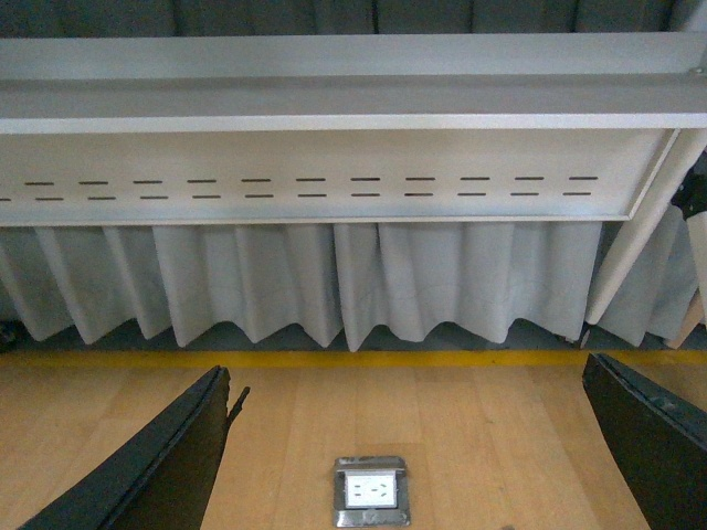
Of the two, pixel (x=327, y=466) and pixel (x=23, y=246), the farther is pixel (x=23, y=246).
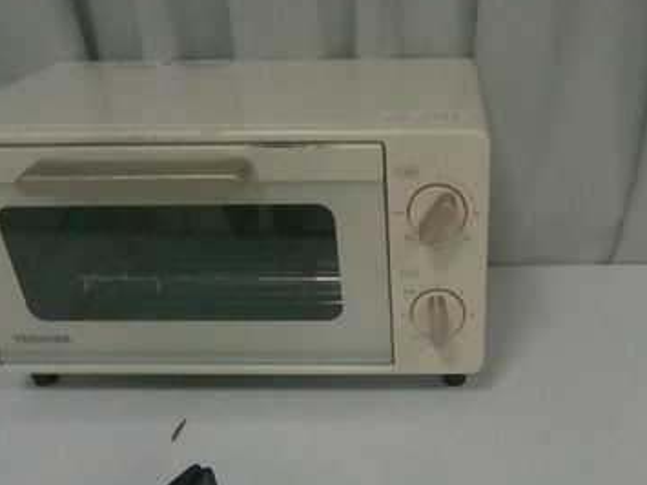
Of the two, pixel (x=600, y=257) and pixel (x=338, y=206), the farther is pixel (x=600, y=257).
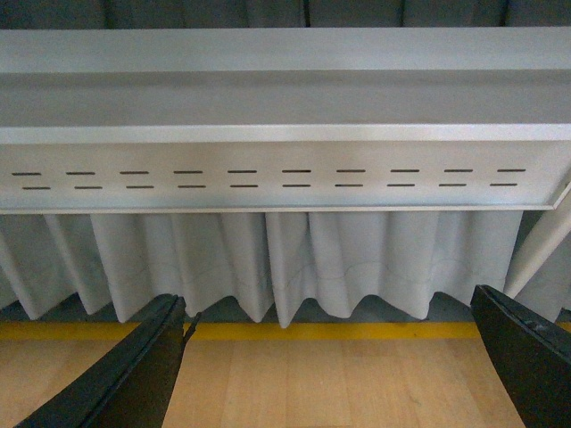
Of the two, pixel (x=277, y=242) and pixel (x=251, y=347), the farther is pixel (x=251, y=347).
